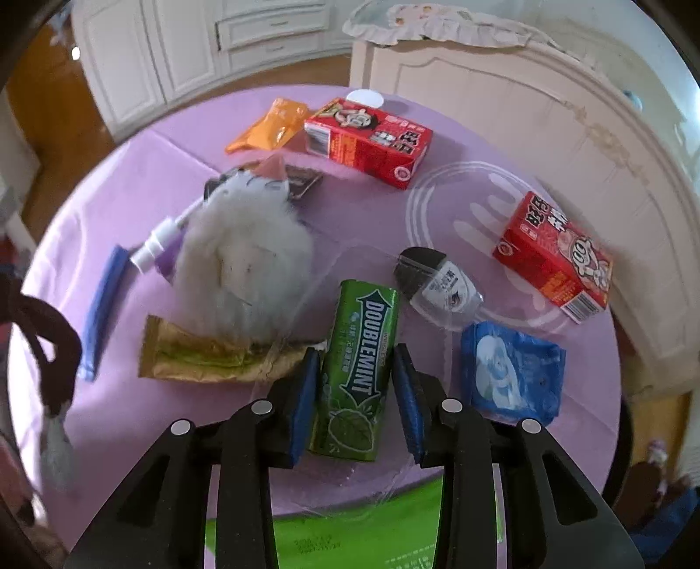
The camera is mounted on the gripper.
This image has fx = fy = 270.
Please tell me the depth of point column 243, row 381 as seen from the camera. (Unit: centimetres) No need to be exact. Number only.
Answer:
12
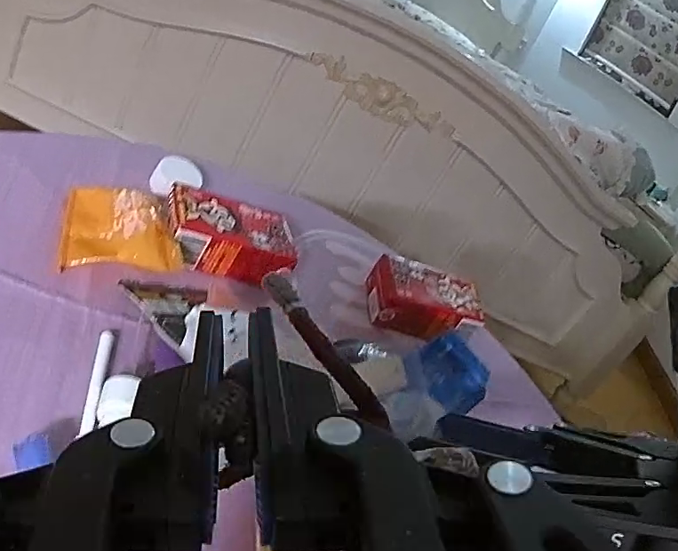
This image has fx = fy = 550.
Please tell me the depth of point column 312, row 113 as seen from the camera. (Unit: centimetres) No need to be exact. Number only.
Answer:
106
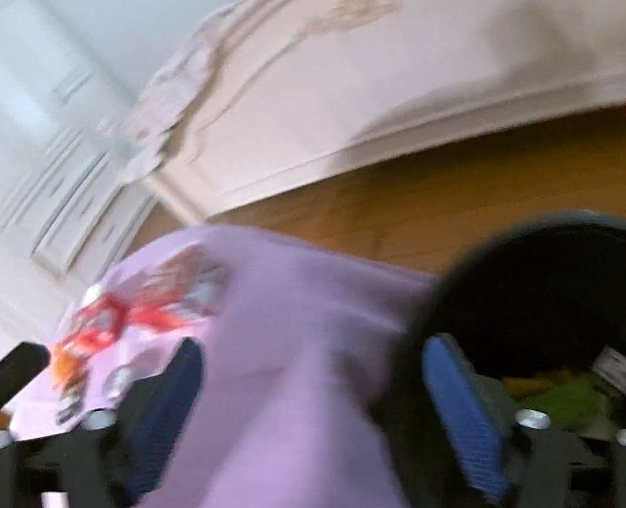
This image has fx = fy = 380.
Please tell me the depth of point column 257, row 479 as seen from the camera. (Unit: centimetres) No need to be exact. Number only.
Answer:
17
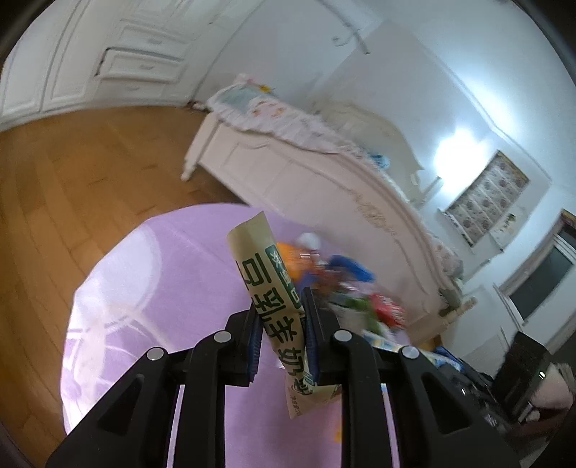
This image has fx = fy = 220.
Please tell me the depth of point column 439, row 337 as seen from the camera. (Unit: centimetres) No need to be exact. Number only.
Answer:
194
